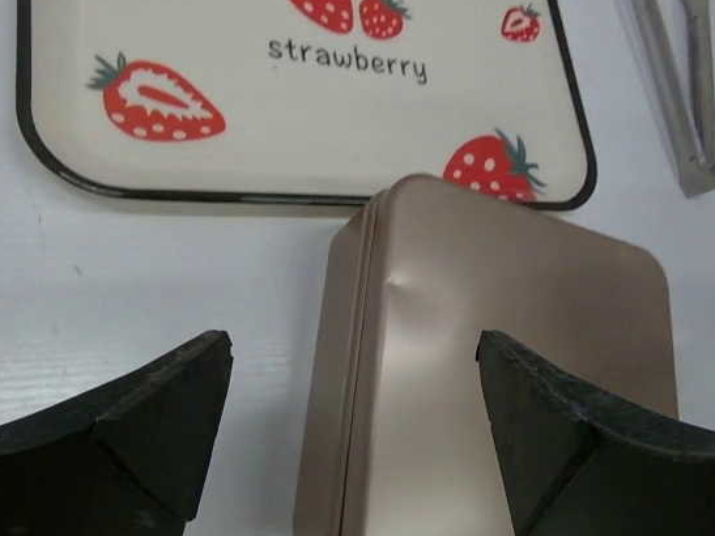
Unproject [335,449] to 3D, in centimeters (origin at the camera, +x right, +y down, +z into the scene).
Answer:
(-0.9, 7.5, 21.0)

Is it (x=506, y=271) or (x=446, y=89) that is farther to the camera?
(x=446, y=89)

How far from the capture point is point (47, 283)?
0.232m

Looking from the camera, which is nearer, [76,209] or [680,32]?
[76,209]

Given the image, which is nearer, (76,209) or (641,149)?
(76,209)

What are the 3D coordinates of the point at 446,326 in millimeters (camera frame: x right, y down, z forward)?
(39, 26, 223)

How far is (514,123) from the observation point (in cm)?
36.5

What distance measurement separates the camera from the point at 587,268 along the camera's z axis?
0.266 m

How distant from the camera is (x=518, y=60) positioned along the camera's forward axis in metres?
0.384

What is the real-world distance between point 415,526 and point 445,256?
0.114 metres

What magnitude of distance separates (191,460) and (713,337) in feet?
1.375

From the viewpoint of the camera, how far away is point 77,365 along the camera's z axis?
228 mm

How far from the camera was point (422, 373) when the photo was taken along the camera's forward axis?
213 millimetres

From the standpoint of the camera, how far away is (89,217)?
0.247 metres

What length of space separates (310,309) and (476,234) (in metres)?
0.096

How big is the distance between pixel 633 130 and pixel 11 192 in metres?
0.435

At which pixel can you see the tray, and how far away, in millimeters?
(475, 107), 355 millimeters

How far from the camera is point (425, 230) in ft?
0.763
